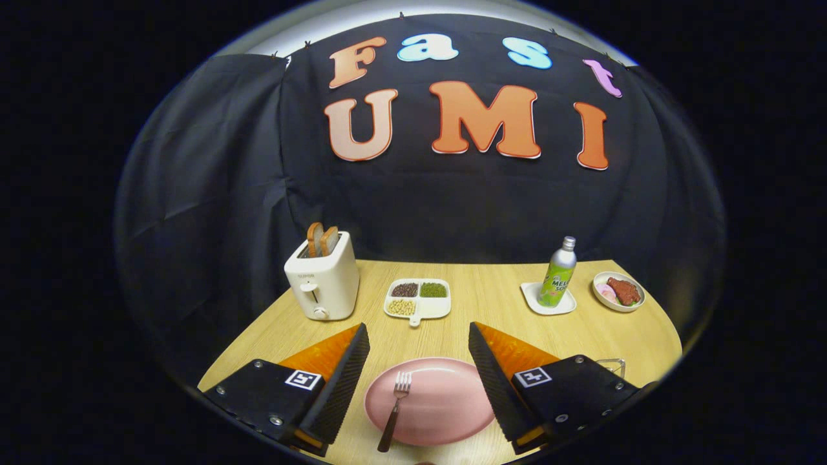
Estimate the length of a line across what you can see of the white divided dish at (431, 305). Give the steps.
True size ≈ 16.2 cm
Edge pixels: (384, 302), (450, 302)
Size in pixels = 450 − 384 = 66 px
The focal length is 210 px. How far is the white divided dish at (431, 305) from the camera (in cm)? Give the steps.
Depth = focal length × true size ÷ size in pixels = 210 × 16.2 ÷ 66 = 51.5 cm
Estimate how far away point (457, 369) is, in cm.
29.1
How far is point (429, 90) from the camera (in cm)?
51.8
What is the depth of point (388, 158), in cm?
66.4
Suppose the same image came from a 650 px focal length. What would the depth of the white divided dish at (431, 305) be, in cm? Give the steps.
Depth = focal length × true size ÷ size in pixels = 650 × 16.2 ÷ 66 = 159.5 cm
